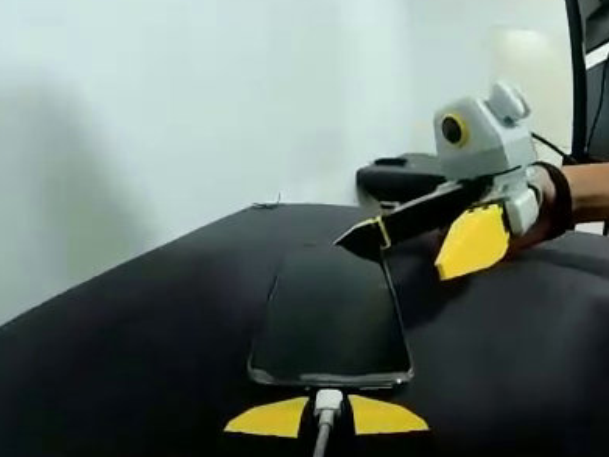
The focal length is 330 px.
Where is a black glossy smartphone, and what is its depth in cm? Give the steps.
Position in the image: (329, 315)
Opposite edges: (262, 316), (397, 316)
Apparent size = 397 - 262 = 135 px
Physical size ≈ 7.5 cm
Distance from the camera = focal length · physical size / apparent size = 330 · 7.5 / 135 = 18.3 cm
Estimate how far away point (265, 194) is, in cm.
52.0
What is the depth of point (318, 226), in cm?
36.3
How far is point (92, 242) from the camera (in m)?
0.248
